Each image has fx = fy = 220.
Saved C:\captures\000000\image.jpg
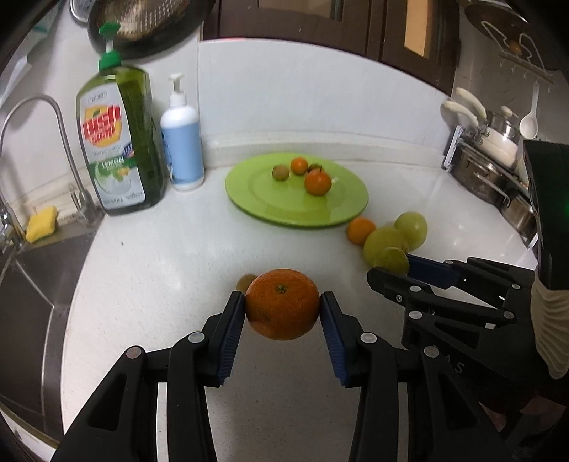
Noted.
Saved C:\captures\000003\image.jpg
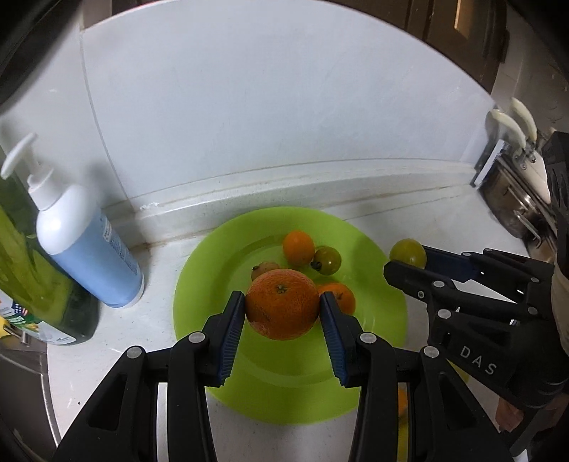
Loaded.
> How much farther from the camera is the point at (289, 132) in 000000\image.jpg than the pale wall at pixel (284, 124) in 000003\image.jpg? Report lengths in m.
0.205 m
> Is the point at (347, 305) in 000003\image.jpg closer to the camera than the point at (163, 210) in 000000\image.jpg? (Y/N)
Y
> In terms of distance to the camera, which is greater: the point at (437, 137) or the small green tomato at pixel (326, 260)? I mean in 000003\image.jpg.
the point at (437, 137)
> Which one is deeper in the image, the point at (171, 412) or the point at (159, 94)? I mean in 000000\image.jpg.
the point at (159, 94)
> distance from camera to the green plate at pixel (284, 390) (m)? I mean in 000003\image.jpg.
0.145 m
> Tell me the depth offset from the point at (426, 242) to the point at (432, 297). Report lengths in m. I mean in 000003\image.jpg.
-0.178 m
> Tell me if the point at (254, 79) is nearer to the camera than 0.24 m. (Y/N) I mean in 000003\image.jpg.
Y
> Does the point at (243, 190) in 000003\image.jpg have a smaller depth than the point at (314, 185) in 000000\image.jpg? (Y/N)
Y
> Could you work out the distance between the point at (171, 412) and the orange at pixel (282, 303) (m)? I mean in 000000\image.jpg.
0.072 m
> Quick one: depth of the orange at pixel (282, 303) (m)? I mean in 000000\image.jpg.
0.104 m
